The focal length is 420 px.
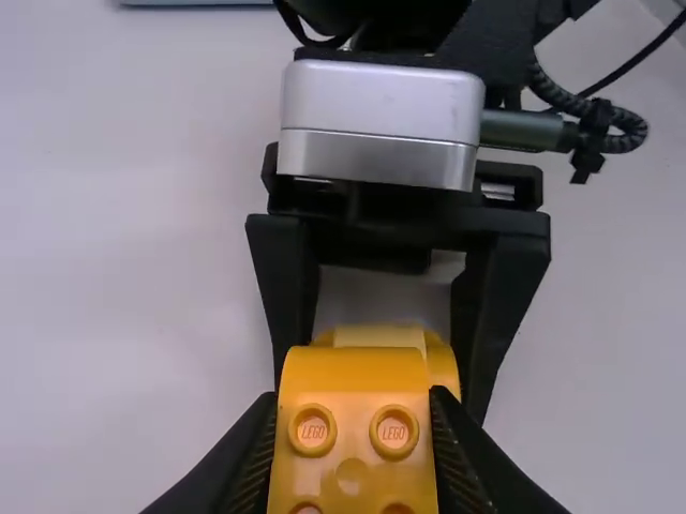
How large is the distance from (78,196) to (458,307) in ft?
0.707

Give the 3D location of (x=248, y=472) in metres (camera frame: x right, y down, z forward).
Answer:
(-0.016, 0.033, 0.064)

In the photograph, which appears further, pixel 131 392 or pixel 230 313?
pixel 230 313

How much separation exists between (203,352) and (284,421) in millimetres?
112

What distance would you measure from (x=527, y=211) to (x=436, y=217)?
0.102 ft

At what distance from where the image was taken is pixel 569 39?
34.2cm

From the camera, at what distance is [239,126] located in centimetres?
27.2

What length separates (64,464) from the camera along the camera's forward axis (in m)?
0.156

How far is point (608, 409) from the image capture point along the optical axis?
0.557 feet

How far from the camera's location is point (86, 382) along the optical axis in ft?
0.569

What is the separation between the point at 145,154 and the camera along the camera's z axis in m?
0.255

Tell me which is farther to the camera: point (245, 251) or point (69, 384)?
point (245, 251)

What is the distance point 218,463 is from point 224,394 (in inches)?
4.62

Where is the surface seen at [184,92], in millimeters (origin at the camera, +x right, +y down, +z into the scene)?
(-118, -119, 293)

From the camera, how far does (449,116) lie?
3.32 inches

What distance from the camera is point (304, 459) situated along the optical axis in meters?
0.079
